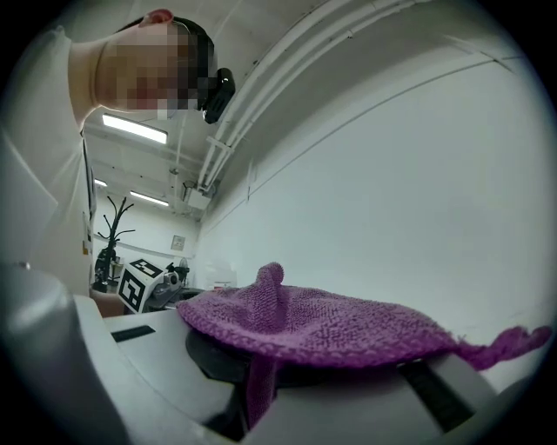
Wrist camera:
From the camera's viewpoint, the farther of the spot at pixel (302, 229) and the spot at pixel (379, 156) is the spot at pixel (302, 229).
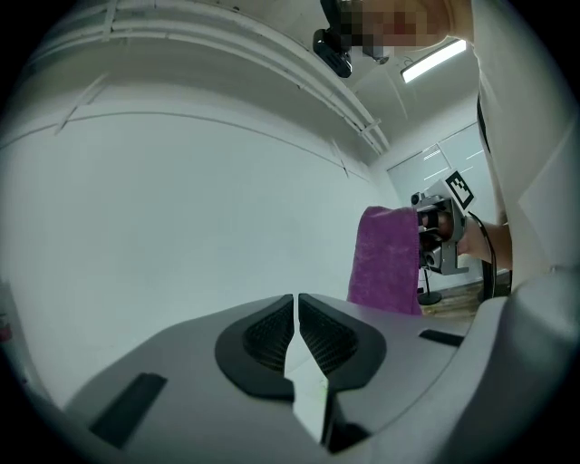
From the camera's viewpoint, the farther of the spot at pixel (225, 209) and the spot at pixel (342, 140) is the spot at pixel (342, 140).
